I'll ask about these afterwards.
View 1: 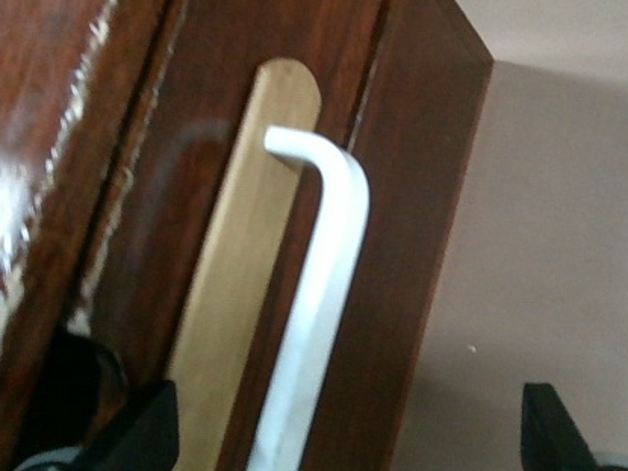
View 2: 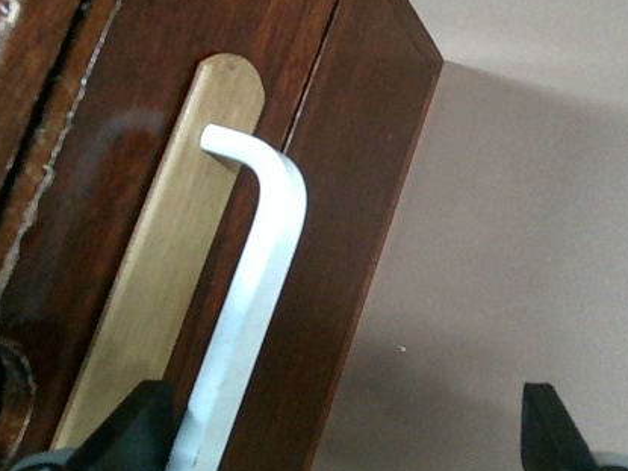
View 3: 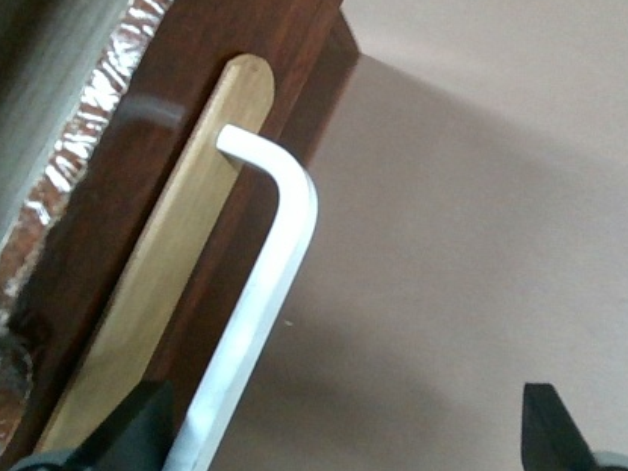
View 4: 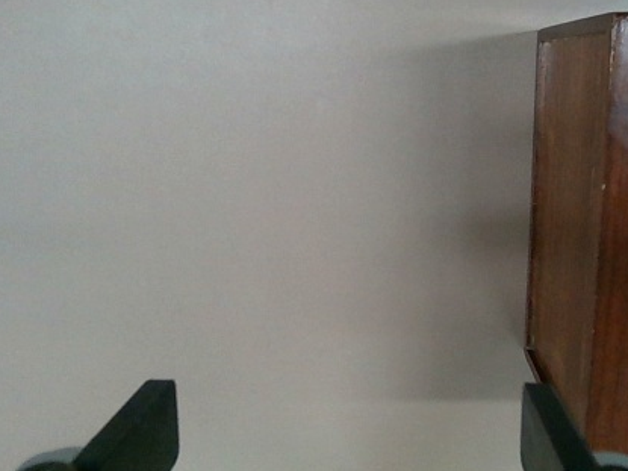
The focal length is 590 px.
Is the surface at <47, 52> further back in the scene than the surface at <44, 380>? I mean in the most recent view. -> No.
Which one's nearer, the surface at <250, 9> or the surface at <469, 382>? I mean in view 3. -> Going with the surface at <250, 9>.
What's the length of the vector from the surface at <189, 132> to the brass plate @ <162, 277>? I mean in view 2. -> Looks like 39 mm.
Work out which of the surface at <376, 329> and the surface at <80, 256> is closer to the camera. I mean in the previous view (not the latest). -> Pretty sure it's the surface at <80, 256>.
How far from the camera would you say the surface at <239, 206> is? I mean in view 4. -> The depth is 639 mm.
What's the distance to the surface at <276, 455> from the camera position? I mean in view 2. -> 264 mm or so.
